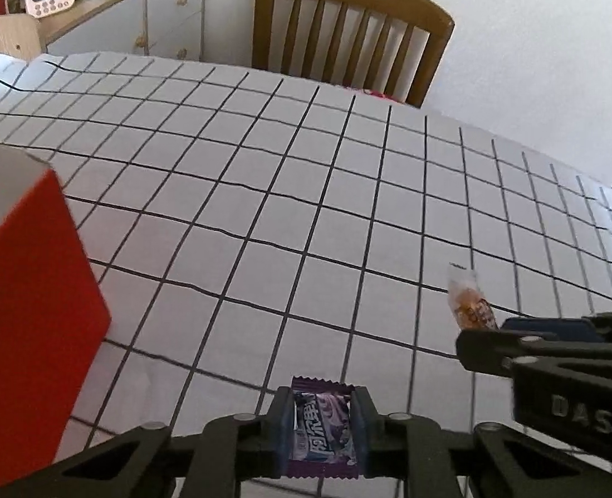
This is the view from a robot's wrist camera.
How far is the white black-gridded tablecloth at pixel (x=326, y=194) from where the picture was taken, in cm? approximately 30 centimetres
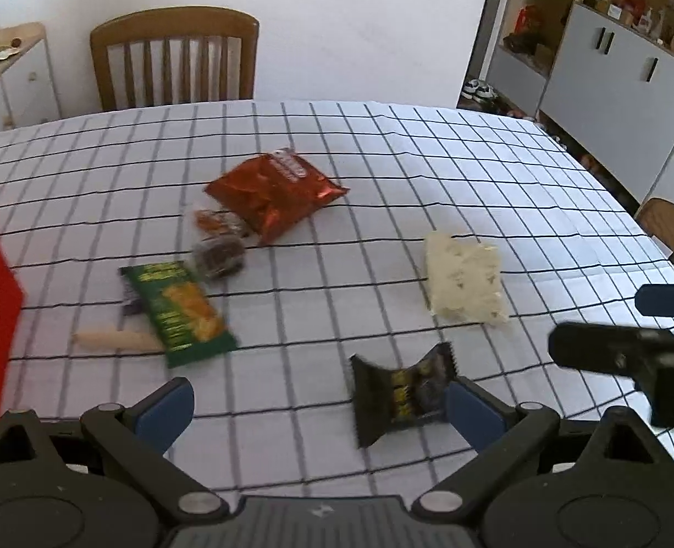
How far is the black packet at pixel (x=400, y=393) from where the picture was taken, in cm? approximately 23 centimetres
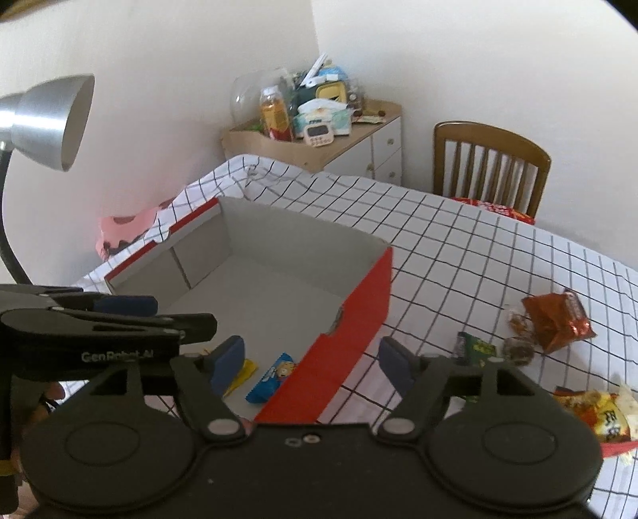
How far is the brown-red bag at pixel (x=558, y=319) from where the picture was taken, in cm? approximately 26 centimetres
